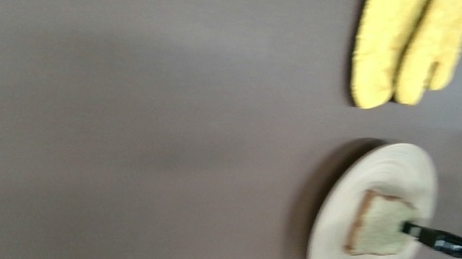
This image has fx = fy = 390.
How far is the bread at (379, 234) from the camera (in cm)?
74.1
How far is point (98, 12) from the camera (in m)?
0.36
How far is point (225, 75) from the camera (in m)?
0.45
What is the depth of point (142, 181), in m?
0.44
